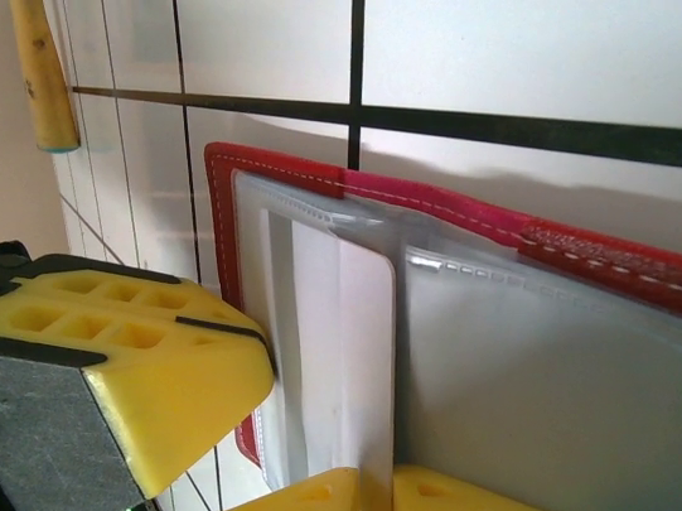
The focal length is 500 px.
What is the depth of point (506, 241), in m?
0.069
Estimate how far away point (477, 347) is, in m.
0.072
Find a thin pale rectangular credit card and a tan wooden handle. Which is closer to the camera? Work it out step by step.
Thin pale rectangular credit card: at (368, 366), depth ~ 8.5 cm
Tan wooden handle: at (42, 76), depth ~ 31.7 cm
Comparison: 8.5 < 31.7
Closer: thin pale rectangular credit card
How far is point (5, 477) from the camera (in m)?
0.109
